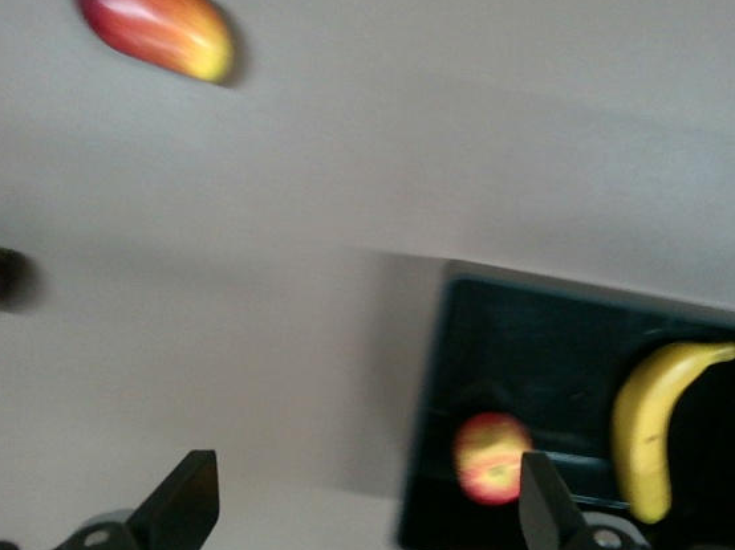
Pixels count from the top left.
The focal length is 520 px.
<question>Starting at the apple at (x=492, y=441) in the picture, which direction, left or right, leads horizontally to the banana?
[a] right
[b] left</question>
<answer>[a]</answer>
<question>Suppose a robot drags the banana a little to the left. Relative to the image, is that toward the centre or away from the centre?
[a] away from the centre
[b] toward the centre</question>
<answer>[b]</answer>
<question>Would a gripper entering from the right border of the photo reach the apple sooner than one entering from the left border?
[a] no
[b] yes</question>
<answer>[b]</answer>
